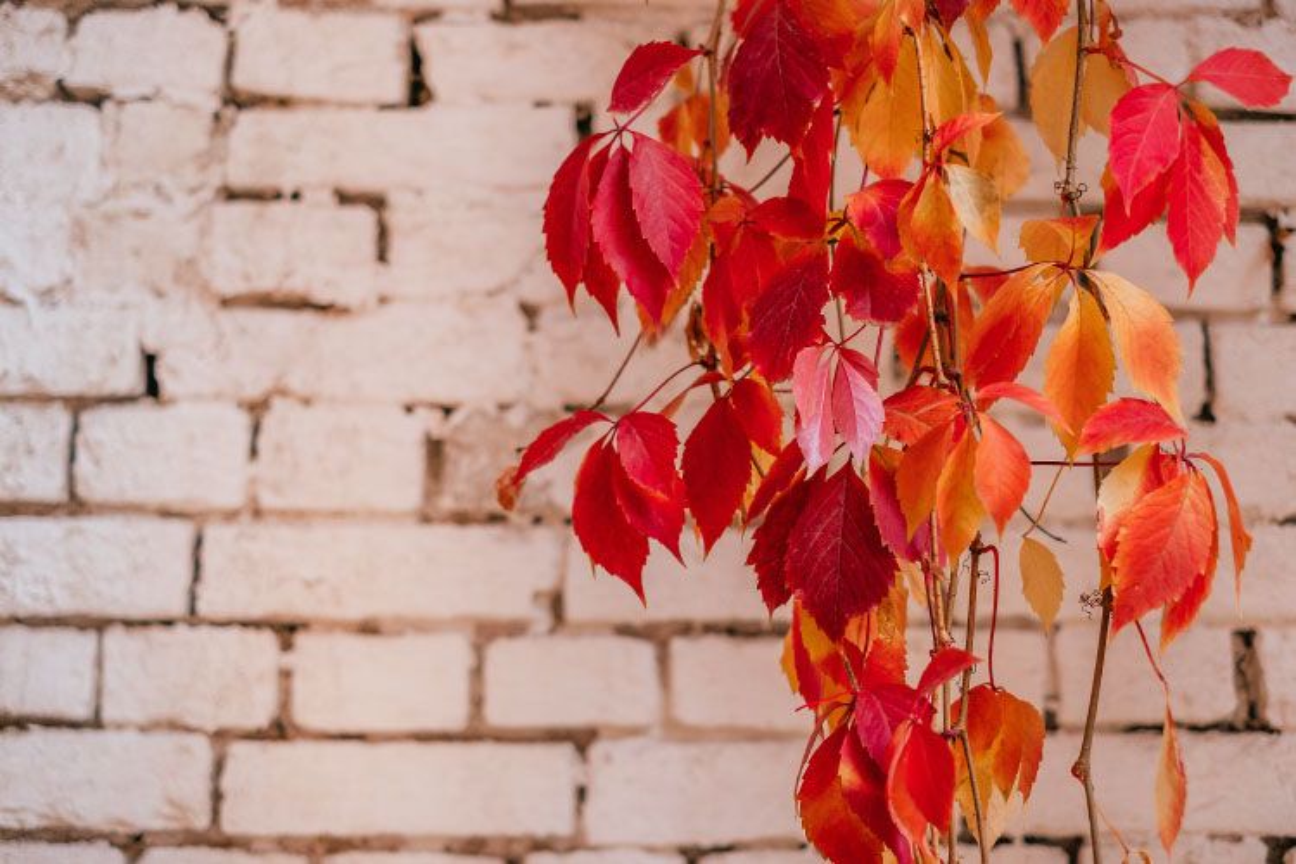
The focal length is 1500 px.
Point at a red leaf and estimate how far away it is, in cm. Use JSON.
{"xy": [838, 553], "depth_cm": 89.8}
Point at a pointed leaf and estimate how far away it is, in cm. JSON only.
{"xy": [647, 75], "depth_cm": 95.2}
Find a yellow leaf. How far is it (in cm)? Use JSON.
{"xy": [1079, 367], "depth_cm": 91.9}
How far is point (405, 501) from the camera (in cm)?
127.8
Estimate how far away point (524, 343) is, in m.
1.291
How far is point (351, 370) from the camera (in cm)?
128.8
